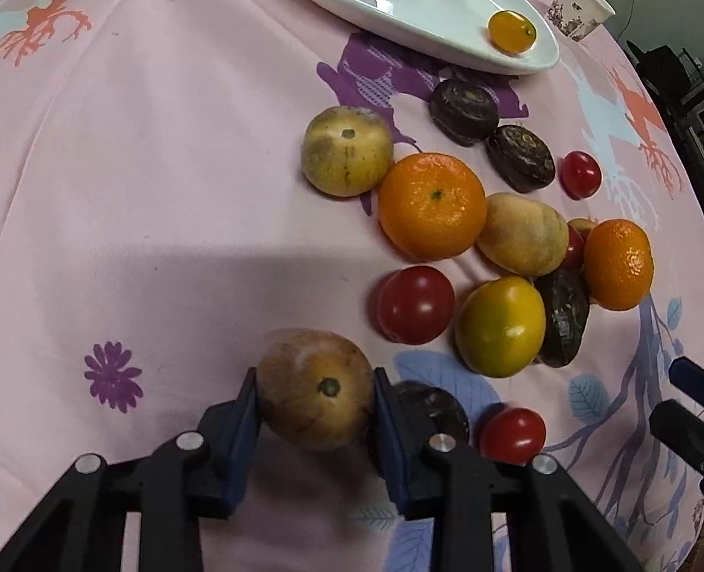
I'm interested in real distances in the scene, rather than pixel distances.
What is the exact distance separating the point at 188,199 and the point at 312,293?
0.219 feet

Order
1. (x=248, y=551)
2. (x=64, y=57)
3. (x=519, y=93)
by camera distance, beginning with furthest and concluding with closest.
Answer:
(x=519, y=93)
(x=64, y=57)
(x=248, y=551)

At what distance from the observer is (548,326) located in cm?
13.8

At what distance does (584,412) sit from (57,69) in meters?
0.381

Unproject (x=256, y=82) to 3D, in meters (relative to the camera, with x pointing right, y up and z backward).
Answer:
(-0.048, 0.107, -0.155)

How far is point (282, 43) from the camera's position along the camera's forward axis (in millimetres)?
160

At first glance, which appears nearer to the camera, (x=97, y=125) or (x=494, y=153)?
(x=97, y=125)

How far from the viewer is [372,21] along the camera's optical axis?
0.526ft

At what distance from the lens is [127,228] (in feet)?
0.403

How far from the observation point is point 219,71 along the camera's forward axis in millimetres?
152

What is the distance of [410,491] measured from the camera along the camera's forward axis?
6.7cm

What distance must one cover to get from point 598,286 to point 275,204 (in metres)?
0.160

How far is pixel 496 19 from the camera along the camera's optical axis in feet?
0.656

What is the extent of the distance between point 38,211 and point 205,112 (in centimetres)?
9.5

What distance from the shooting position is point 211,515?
61mm

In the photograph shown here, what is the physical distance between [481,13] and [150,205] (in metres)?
0.329

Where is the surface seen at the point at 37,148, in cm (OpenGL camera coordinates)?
(-15.9, 7.3, -11.4)

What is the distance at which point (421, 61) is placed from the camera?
0.637ft

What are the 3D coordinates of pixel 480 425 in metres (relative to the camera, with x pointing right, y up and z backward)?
(0.060, -0.063, -0.144)

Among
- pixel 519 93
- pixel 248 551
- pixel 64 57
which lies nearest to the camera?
pixel 248 551

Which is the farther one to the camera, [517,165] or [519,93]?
[519,93]

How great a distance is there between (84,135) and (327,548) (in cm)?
22.2

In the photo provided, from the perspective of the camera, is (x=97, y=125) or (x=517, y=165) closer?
(x=97, y=125)
